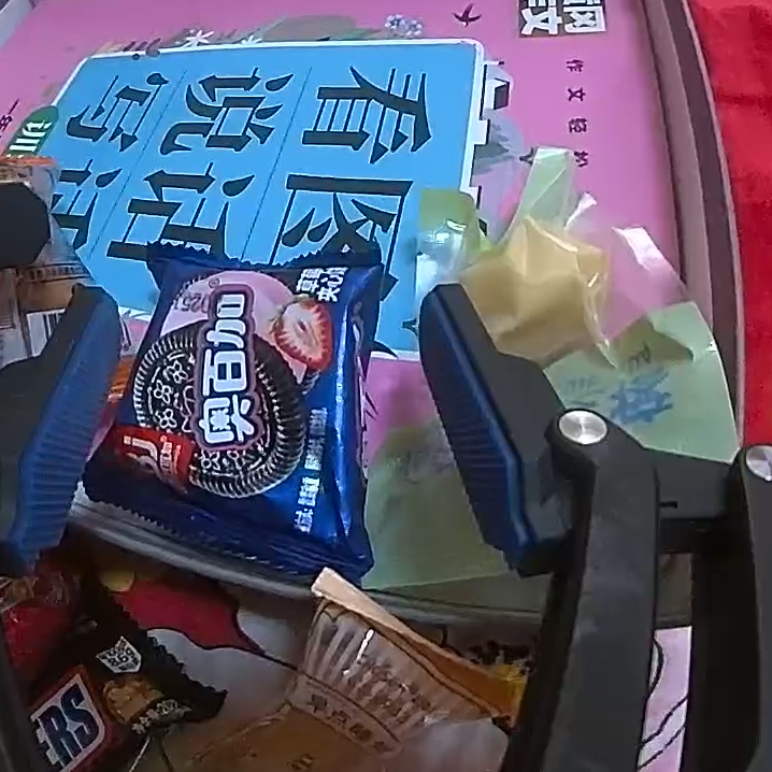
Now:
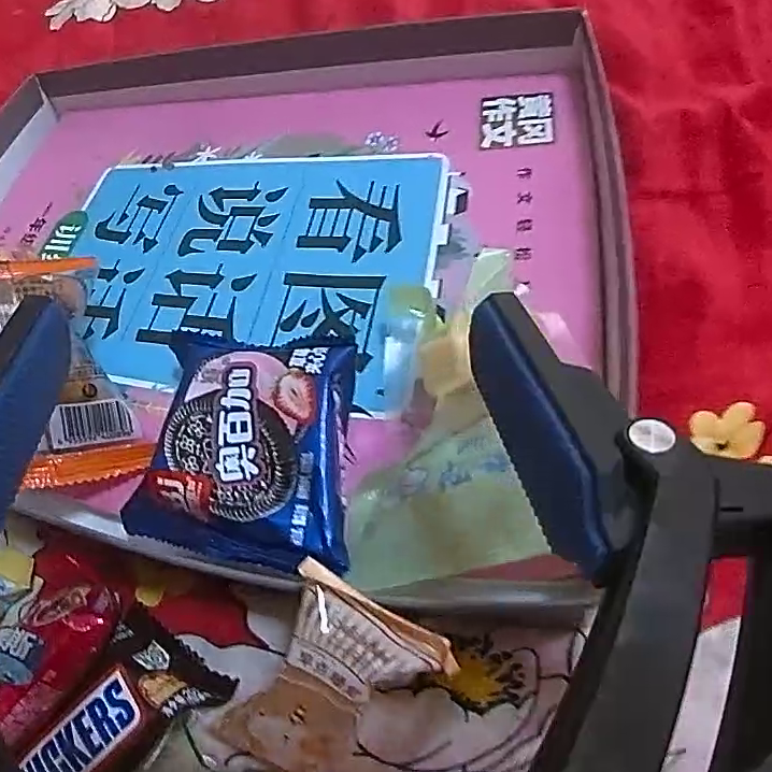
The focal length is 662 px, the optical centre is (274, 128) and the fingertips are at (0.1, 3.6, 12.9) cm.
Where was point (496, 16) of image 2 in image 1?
out of view
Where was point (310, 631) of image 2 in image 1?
[325, 668]
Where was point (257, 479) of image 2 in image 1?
[252, 441]
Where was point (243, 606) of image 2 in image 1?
[233, 602]
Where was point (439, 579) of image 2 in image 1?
[489, 578]
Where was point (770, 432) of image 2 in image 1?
out of view
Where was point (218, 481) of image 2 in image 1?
[202, 443]
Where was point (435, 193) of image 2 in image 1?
[470, 83]
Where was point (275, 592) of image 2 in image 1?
[278, 598]
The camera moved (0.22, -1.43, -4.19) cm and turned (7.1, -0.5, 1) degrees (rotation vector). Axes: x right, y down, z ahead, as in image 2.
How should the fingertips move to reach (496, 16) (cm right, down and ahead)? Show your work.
Same point in image 1: out of view, so can't triangulate
Depth: about 26.7 cm
Right of the camera: about 9.4 cm
Down from the camera: about -4.8 cm
From the fingertips = (right, down, depth) - fingertips = (9.4, -4.8, 26.7) - (0.1, 3.6, 12.9) = (9.3, -8.4, 13.8) cm
Between the fingers? no
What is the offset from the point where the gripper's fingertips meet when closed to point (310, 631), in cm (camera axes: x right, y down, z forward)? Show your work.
Same point in image 1: (325, 668)
Lens distortion: large, but it has little effect on this depth
With the camera's turn undone = (325, 668) rotated by (-7.1, 0.5, -1) degrees = (349, 820)
Parallax in y = 820 - 631 = 189 px
Pixels from centre = 820 - 128 = 692 px
Depth = (focal length * move down - pixels from centre * move ahead) / parallax = (662 * (-1.43) - 692 * (-4.19)) / 189 = (-946.66 - (-2899.48)) / 189 = 1952.82 / 189 = 10.3 cm
Right of the camera: about 0.7 cm
Down from the camera: about 10.0 cm
From the fingertips = (right, down, depth) - fingertips = (0.7, 10.0, 10.3) - (0.1, 3.6, 12.9) = (0.6, 6.4, -2.6) cm
Between the fingers? no
